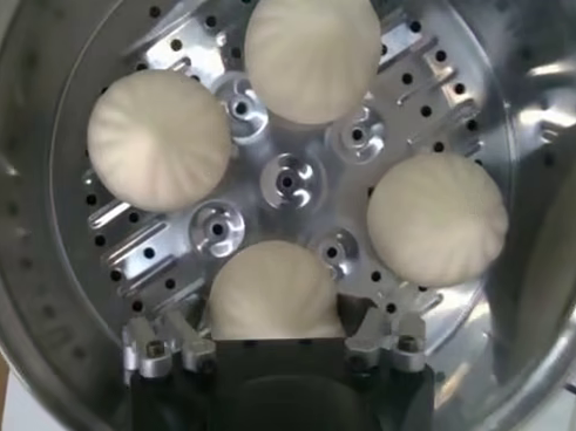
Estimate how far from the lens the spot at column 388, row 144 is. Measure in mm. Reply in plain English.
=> Depth: 238 mm.
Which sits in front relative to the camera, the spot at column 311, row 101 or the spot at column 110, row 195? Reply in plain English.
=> The spot at column 311, row 101 is the nearer one.
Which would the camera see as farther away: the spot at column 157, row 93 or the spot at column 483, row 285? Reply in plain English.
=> The spot at column 483, row 285, it's more distant.
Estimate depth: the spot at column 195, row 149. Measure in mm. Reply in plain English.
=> Roughly 192 mm from the viewpoint.
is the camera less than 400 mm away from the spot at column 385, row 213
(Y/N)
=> Y
